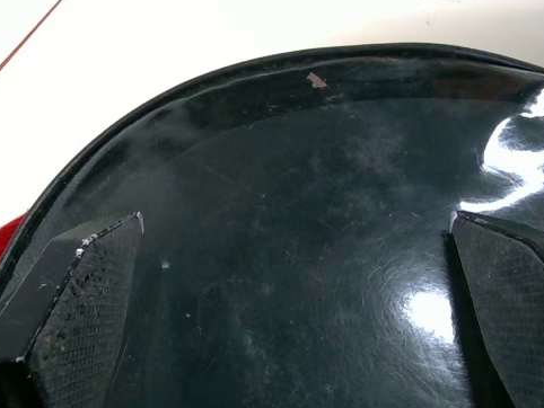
Is the case at (322, 294) more than 1.6in from where the picture was taken? True or false?
Answer: True
Tell me the distance between the camera and the spot at pixel (338, 263). (Unit: inches)
Answer: 4.1in
Now find how far the spot at pixel (215, 259) is from the case at (322, 294). (Unit: inches)
Answer: 1.0in
